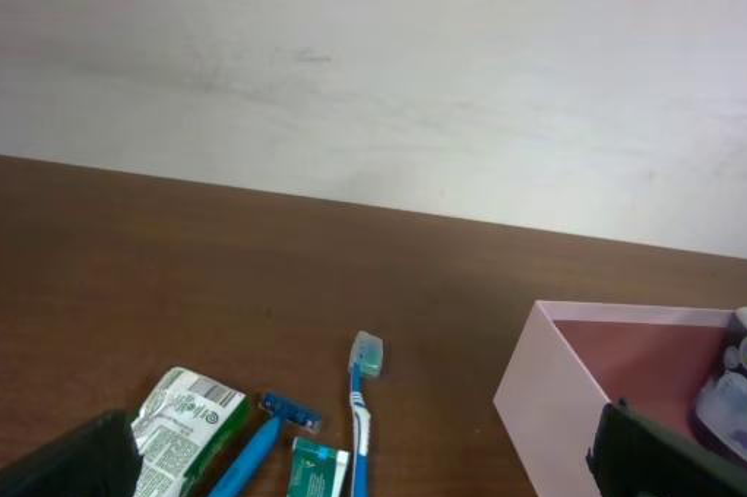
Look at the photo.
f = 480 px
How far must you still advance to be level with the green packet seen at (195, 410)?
Estimated 5.1 inches.

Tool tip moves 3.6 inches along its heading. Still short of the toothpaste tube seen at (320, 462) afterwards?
Yes.

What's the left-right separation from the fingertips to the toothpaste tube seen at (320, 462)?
My estimate is 1.1 inches to the left.

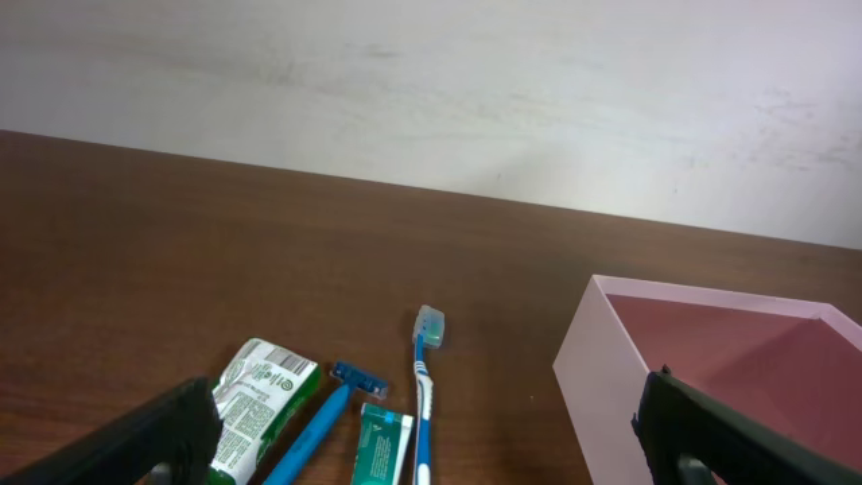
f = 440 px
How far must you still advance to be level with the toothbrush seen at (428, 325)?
Estimated 8.6 inches.

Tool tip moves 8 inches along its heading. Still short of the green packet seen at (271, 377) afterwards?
No.

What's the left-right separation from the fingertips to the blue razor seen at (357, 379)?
My estimate is 2.0 inches to the left.

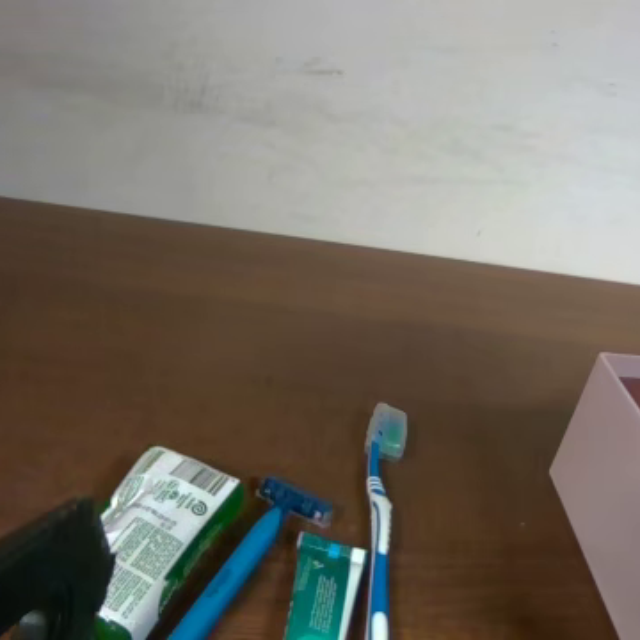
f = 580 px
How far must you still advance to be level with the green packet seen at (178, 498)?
Estimated 5.1 inches.

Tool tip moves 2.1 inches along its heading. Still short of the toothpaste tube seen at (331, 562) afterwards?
Yes.

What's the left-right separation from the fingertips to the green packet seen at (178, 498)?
My estimate is 3.8 inches to the left.

